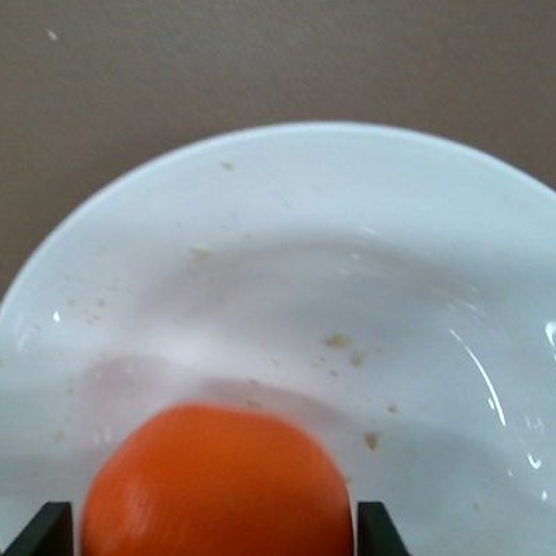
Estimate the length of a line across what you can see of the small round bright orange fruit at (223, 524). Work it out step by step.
True size ~ 7.1 cm
Edges: (82, 524), (351, 524)
Size in the image = 351 - 82 = 269 px
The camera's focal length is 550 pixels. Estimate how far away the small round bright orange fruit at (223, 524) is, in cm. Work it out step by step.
Depth = focal length * true size / size in the image = 550 * 7.1 / 269 = 14.5 cm
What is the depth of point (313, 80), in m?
0.168
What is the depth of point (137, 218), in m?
0.165
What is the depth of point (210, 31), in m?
0.166
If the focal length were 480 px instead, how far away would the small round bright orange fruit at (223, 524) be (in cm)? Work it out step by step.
Depth = focal length * true size / size in the image = 480 * 7.1 / 269 = 12.7 cm
